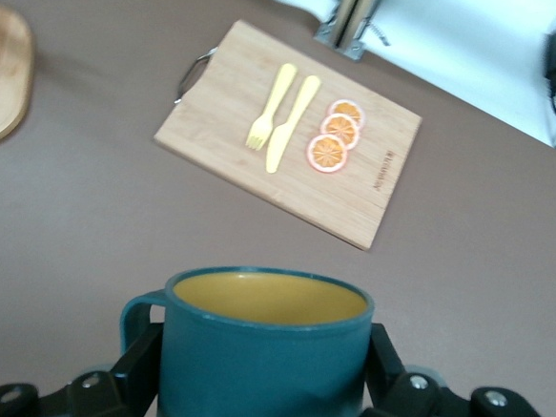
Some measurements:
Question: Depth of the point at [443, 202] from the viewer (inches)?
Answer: 21.7

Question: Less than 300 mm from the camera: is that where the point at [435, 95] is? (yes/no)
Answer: no

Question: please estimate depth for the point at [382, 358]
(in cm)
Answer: 12.5

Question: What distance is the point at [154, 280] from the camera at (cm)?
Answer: 46.0

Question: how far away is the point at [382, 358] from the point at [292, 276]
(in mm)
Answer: 60

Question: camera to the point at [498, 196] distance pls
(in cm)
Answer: 57.0

